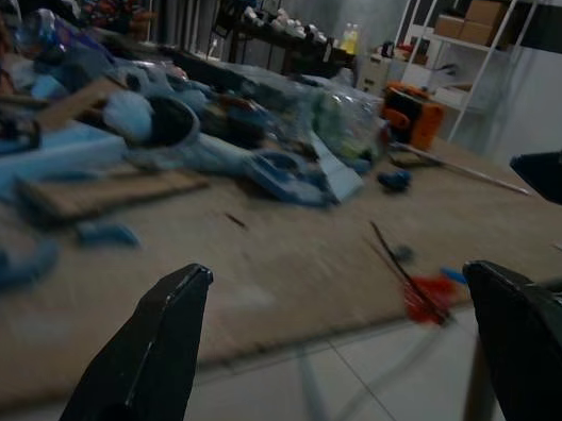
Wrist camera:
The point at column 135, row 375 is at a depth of 7 cm.
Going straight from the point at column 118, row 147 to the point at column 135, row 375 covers 36 cm.
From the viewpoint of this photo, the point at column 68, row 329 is 22 cm away.
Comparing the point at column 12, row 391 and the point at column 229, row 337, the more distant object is the point at column 229, row 337.
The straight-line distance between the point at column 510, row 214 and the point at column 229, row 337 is 42 cm.
